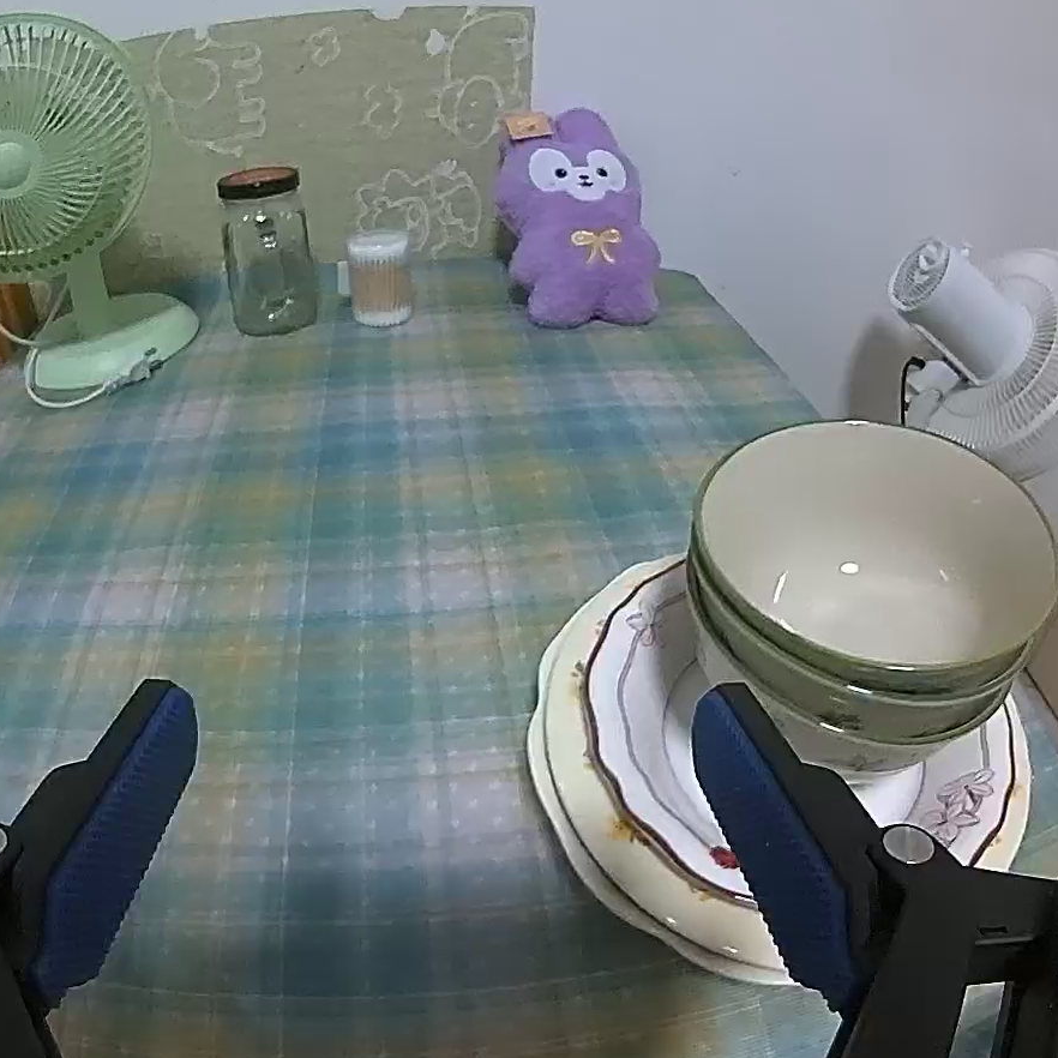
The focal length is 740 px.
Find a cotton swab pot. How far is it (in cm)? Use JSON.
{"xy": [379, 278], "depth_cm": 61.3}
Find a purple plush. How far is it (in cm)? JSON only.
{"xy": [579, 224], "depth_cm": 60.0}
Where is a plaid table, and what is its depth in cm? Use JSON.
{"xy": [328, 536], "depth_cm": 41.1}
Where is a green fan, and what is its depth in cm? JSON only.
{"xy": [28, 200], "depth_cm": 44.1}
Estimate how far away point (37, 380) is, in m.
0.580
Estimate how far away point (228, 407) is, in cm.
53.4
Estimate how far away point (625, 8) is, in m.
0.594
